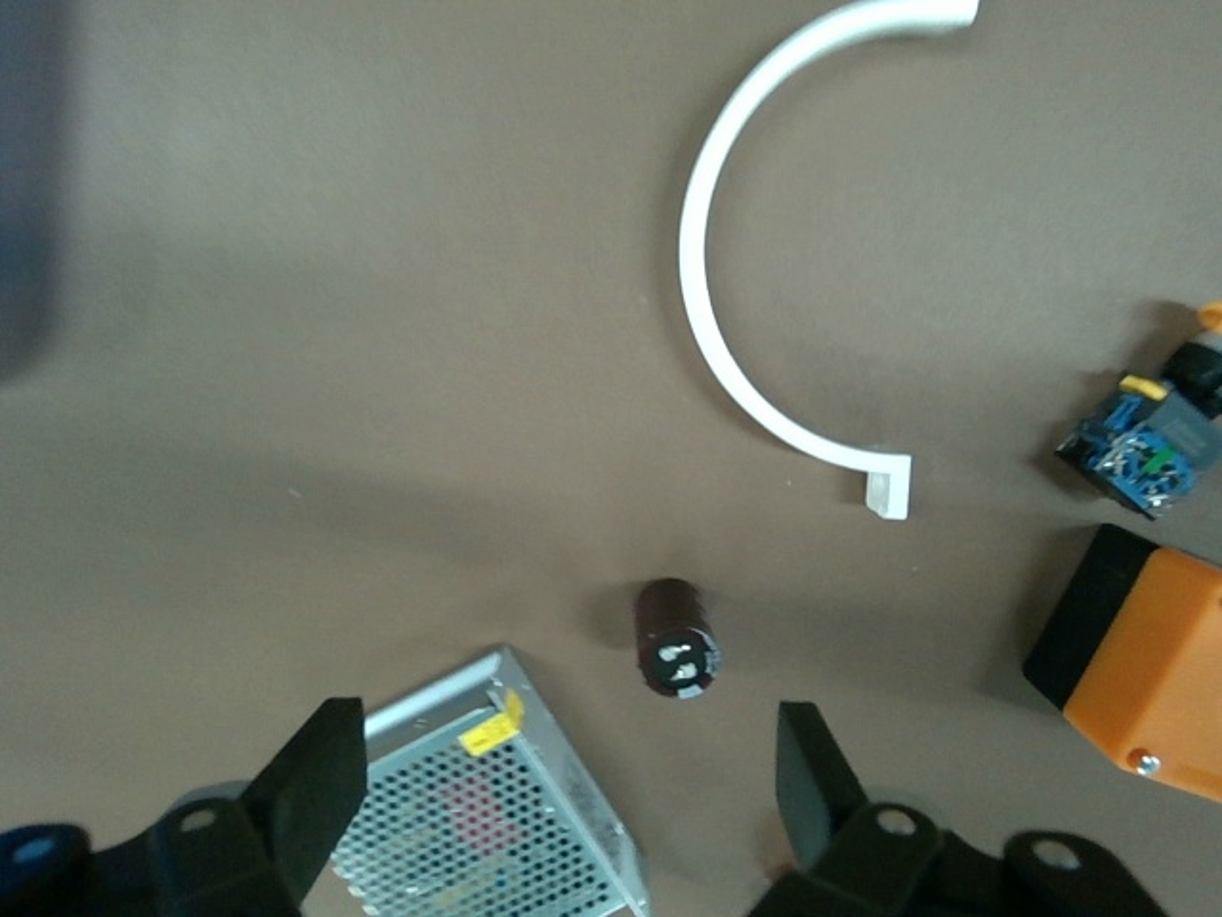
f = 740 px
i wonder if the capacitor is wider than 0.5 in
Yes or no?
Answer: Yes
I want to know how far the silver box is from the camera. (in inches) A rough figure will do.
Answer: 12 in
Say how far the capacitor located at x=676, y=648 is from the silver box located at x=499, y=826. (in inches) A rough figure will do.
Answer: 4 in
